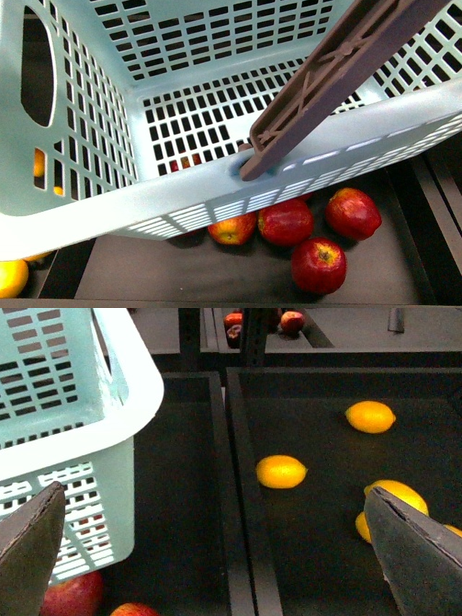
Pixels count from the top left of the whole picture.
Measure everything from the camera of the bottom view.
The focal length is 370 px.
1. How far must the end effector move forward until its tips are level with the basket located at (2, 402)?
A) 18.3 cm
B) 29.5 cm
B
2. With respect to the gripper, is the basket located at (2, 402) located on the left or on the right?
A) right
B) left
B
